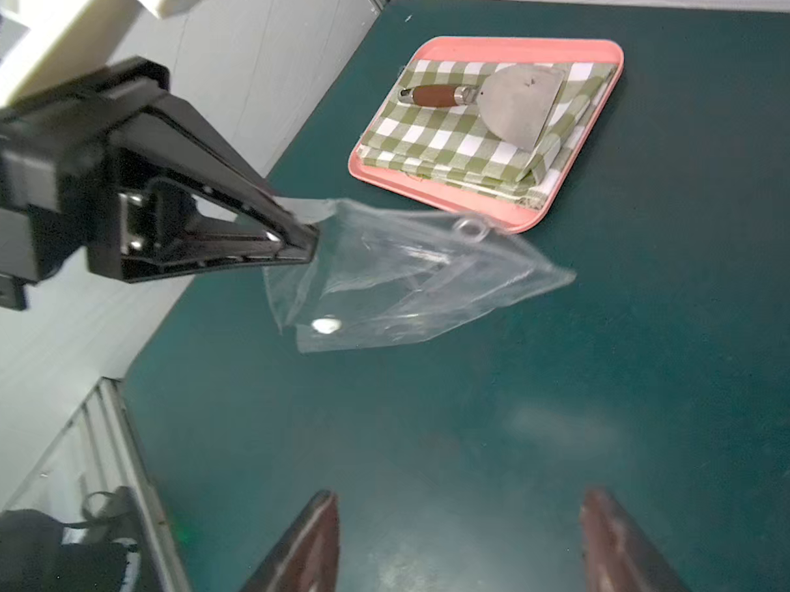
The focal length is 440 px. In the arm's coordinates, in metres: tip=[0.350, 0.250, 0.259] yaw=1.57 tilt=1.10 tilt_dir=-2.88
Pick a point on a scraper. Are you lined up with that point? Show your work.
Scraper: pixel (518, 102)
Spot straight below the gripper: (624, 557)
Offset right in the image ≈ -0.027 m
Offset up in the image ≈ 0.388 m
Image right, in the arm's axes = (cos(yaw), sin(yaw)) = (cos(1.57), sin(1.57)) = (0.001, 1.000)
Image up, in the arm's axes = (-sin(yaw), cos(yaw)) = (-1.000, 0.001)
Move = offset right * image right + offset up * image up = -0.027 * (0.001, 1.000) + 0.388 * (-1.000, 0.001) = (-0.388, -0.027) m
Goal = tip + move = (0.350, 0.250) + (-0.388, -0.027) = (-0.038, 0.223) m
Length of the move = sqrt((-0.388)^2 + (-0.027)^2) = 0.389 m
Lined up (within 0.02 m)? 0.389 >= 0.02, so no
